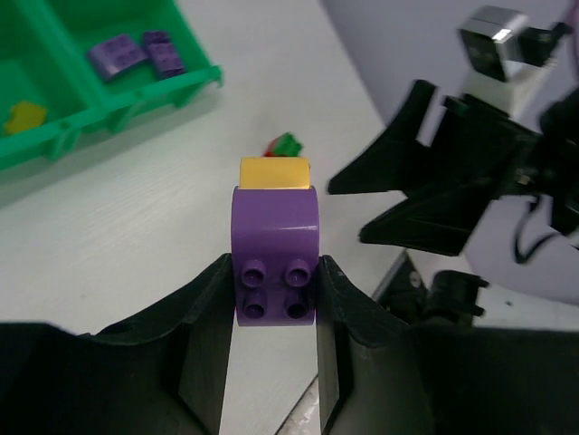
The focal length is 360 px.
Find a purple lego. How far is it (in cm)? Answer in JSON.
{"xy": [274, 221], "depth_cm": 12.5}
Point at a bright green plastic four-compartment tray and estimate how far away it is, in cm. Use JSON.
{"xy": [47, 35], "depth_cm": 27.2}
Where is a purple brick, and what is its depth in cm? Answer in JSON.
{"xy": [167, 62], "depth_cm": 39.7}
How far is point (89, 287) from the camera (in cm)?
32.6
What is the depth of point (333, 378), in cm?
7.7
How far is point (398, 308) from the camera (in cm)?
55.8
